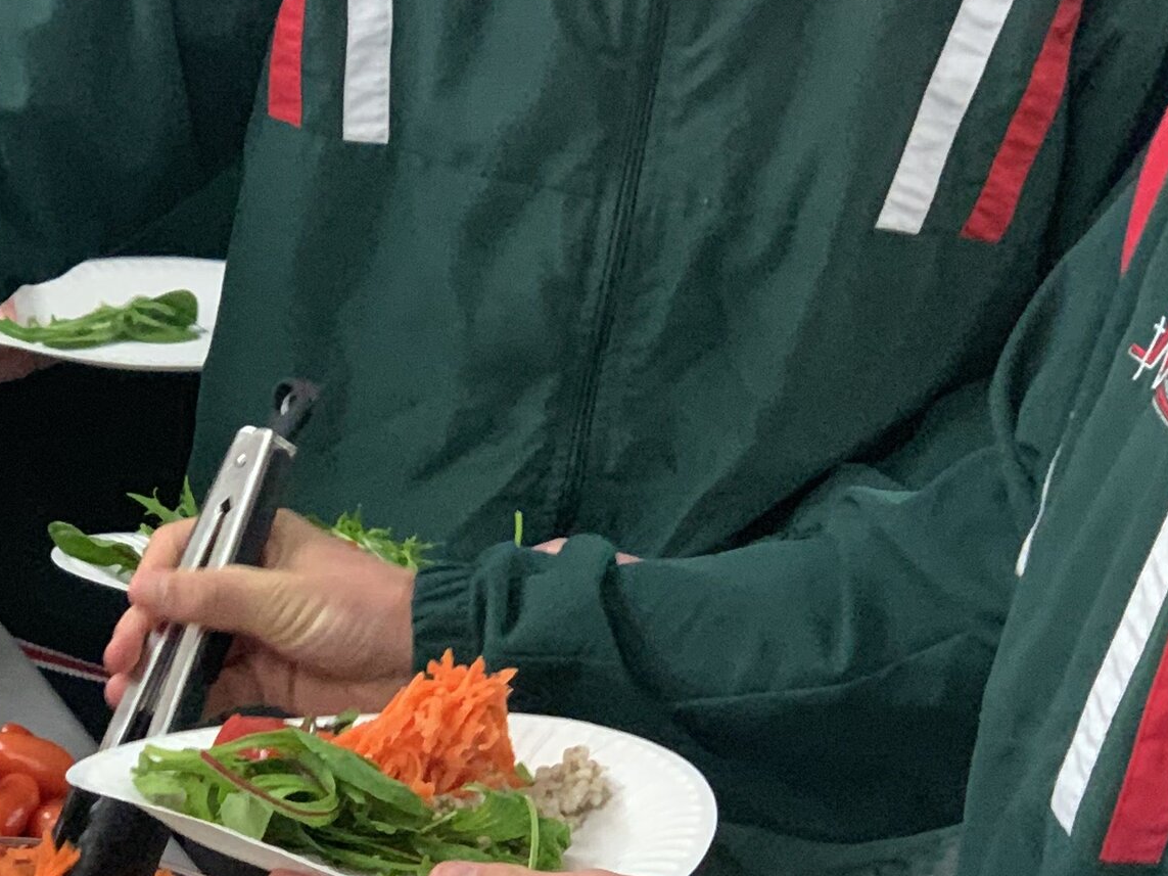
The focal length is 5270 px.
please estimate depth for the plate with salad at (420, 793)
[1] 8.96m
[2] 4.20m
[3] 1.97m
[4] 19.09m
[3]

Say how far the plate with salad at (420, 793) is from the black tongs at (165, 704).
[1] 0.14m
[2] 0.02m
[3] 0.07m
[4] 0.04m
[1]

